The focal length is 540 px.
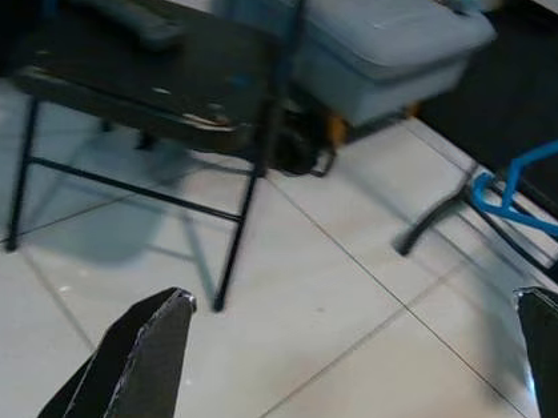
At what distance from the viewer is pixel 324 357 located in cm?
99.7

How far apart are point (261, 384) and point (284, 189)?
51.6cm

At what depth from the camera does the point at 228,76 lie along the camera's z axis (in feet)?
2.936

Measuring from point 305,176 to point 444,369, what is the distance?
1.895 ft

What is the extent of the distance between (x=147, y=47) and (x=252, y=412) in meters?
0.616

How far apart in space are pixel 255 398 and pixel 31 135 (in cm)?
59.1

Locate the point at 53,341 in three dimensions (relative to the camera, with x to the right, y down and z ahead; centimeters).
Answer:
(-37.1, 22.0, 90.5)

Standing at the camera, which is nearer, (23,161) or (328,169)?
(23,161)

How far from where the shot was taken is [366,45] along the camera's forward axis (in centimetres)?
117.9

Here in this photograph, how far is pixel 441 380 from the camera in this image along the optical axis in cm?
101.3

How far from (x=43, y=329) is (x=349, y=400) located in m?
0.538

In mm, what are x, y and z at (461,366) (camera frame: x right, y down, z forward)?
(365, 316, 1046)

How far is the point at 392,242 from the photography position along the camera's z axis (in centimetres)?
125.7

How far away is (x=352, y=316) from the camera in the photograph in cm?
107.9

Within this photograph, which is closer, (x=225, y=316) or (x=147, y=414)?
(x=147, y=414)

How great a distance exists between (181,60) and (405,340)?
2.196 ft

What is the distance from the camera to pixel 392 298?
1134 millimetres

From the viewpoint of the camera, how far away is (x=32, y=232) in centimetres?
105.0

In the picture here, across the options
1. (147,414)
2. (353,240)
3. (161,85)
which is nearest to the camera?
(147,414)

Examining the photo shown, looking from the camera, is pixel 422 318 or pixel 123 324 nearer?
pixel 123 324

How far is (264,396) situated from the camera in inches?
36.20

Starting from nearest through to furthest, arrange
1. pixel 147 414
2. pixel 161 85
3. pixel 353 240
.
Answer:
pixel 147 414
pixel 161 85
pixel 353 240

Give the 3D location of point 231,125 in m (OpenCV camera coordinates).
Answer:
(-0.069, -0.121, 0.810)
